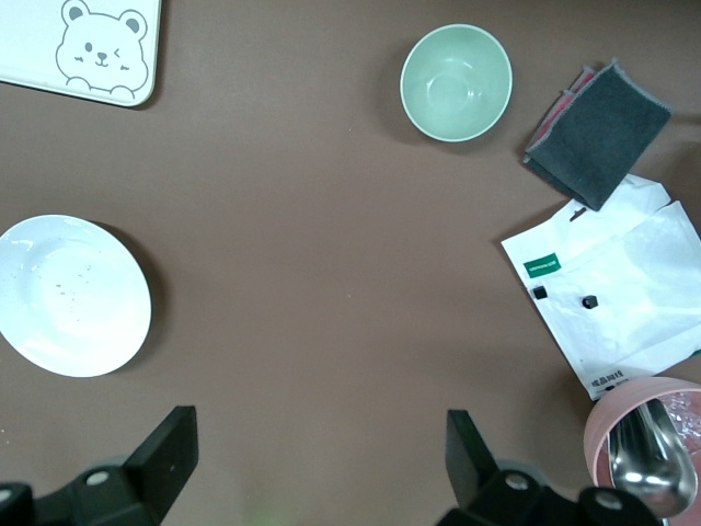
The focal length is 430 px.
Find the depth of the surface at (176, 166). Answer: Approx. 54.2 cm
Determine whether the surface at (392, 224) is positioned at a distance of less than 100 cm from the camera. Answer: Yes
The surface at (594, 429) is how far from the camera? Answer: Approx. 52.8 cm
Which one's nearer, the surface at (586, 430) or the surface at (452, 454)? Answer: The surface at (452, 454)
